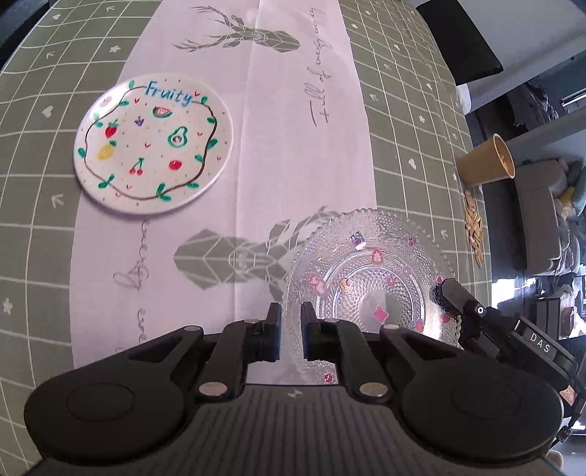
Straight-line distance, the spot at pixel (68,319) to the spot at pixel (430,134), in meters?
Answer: approx 0.512 meters
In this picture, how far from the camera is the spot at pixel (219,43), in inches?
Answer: Estimated at 10.1 inches.
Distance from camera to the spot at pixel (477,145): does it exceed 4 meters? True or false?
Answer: false
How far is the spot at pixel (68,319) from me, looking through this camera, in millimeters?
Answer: I'd say 158 millimeters.
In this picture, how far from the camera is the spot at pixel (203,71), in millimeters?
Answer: Its depth is about 241 millimeters.
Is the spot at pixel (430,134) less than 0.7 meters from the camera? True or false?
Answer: true
